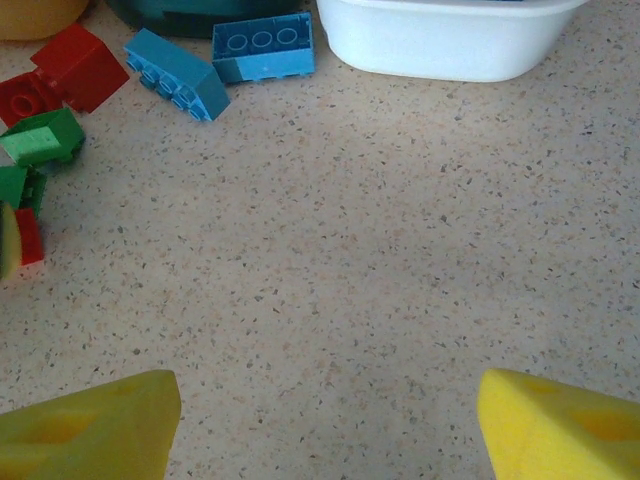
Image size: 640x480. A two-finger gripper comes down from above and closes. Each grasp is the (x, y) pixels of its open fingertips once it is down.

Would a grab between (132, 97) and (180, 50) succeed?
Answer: Yes

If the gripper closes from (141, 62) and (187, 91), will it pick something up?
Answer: No

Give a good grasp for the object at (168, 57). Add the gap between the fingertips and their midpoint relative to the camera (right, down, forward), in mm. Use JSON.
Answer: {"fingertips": [[150, 117], [213, 60]], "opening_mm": 58, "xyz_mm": [-92, -103, 257]}

